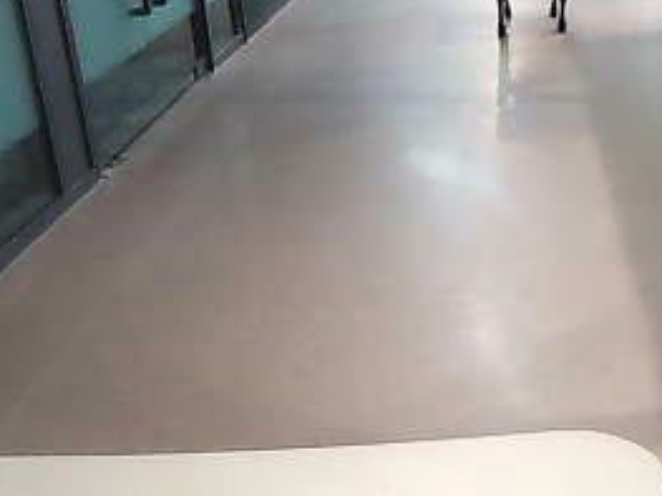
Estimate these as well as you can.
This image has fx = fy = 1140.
**Question:** How far do you reckon pixel (11, 275) is from pixel (424, 144) in centimetres? Reply in plain English.
**Answer:** Pixel (11, 275) and pixel (424, 144) are 141 cm apart.

**Question:** What's farther from the viewpoint: pixel (562, 192) or pixel (424, 144)? Reply in plain English.
**Answer:** Of pixel (562, 192) and pixel (424, 144), the one farther from the camera is pixel (424, 144).

**Question:** Find the depth of pixel (648, 300). I need it in centimetres. Reply in plain English.
**Answer:** Pixel (648, 300) has a depth from the camera of 246 cm.

**Question:** I want to know how far pixel (11, 275) is from the camera. I need it in centimetres. Reply in plain English.
**Answer:** In camera coordinates, pixel (11, 275) has a depth of 295 cm.

**Question:** Depth of pixel (446, 56) from the viewer in centimetres? Reply in plain English.
**Answer:** Relative to the camera, pixel (446, 56) sits at a depth of 497 cm.

**Question:** Compute the depth of pixel (16, 177) in camera coordinates. I need it in centimetres. Reply in plain English.
**Answer:** The camera is separated from pixel (16, 177) by 316 cm.

**Question:** Please tell me the depth of pixel (620, 180) as seen from the camera. I need it in centimetres. Reply in plain English.
**Answer:** In camera coordinates, pixel (620, 180) has a depth of 327 cm.

**Question:** For the log: distance between pixel (648, 300) and pixel (620, 180) in centimetres? Reply in plain English.
**Answer:** The distance of pixel (648, 300) from pixel (620, 180) is about 88 cm.

